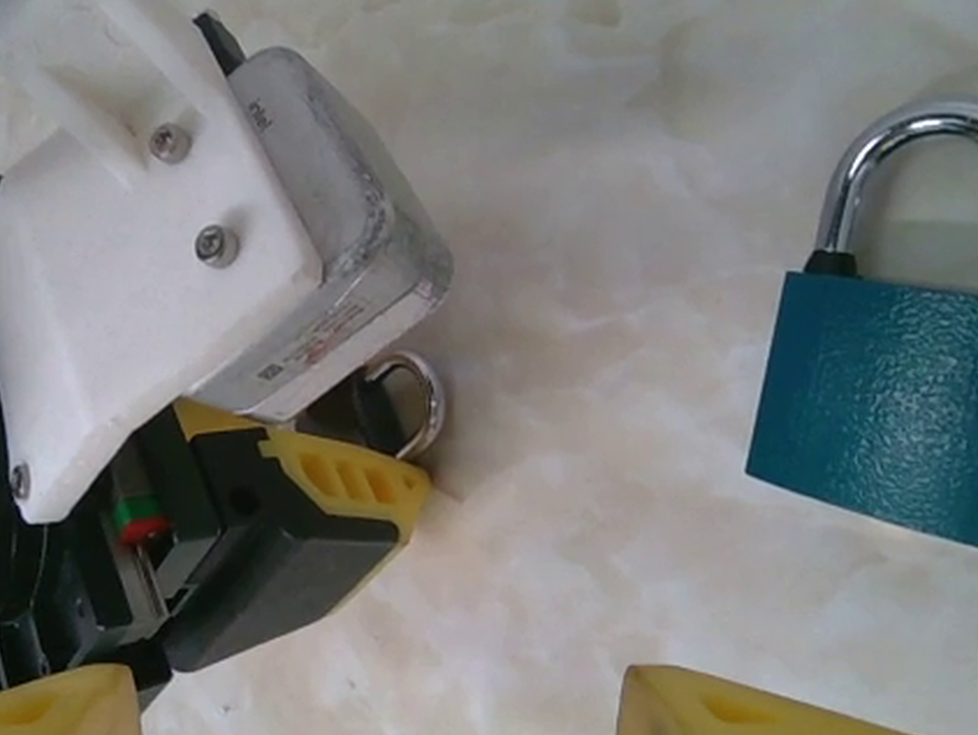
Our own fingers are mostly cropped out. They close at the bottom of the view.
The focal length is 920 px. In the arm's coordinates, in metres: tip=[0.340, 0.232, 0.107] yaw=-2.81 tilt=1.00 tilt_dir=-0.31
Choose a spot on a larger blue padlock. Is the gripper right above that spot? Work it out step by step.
Larger blue padlock: at (900, 397)
Spot straight below the gripper: (818, 602)
Gap right in the picture ~ 0.020 m
Gap up in the picture ~ 0.033 m
Picture right, in the arm's axes = (cos(yaw), sin(yaw)) = (cos(-2.81), sin(-2.81)) = (-0.946, -0.326)
Picture up, in the arm's axes = (-sin(yaw), cos(yaw)) = (0.326, -0.946)
Move = gap right * picture right + gap up * picture up = 0.020 * (-0.946, -0.326) + 0.033 * (0.326, -0.946) = (-0.008, -0.038) m
Target = tip + move = (0.340, 0.232) + (-0.008, -0.038) = (0.332, 0.194) m
Distance to move = sqrt((-0.008)**2 + (-0.038)**2) = 0.039 m
Lined up (within 0.02 m)? 0.039 >= 0.02, so no
